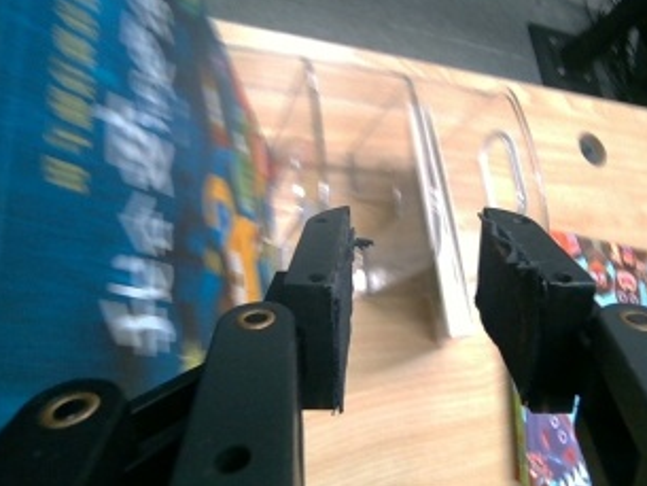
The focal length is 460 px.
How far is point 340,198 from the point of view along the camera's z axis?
43.6 centimetres

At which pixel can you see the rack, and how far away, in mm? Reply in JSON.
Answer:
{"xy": [431, 166], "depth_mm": 324}

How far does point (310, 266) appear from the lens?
0.08 m

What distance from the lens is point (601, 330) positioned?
0.218 ft

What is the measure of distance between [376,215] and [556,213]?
251mm

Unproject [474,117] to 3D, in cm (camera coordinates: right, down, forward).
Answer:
(13.0, -10.8, 38.3)

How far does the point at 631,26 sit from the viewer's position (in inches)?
57.95

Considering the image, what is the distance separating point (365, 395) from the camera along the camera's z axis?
38.6 centimetres

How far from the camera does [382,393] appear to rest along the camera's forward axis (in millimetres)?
391

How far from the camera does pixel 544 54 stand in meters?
1.68

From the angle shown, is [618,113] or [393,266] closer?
[393,266]

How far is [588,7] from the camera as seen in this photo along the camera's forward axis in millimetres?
1906

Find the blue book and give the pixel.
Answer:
(81, 217)

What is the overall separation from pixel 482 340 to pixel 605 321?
398 mm

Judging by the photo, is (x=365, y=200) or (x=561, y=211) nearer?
(x=365, y=200)

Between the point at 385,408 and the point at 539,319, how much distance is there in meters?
0.34

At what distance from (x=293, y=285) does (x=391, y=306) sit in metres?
0.35

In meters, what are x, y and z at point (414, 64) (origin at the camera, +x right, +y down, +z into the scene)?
(0.105, -0.204, 0.516)

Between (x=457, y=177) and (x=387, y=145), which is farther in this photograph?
(x=387, y=145)
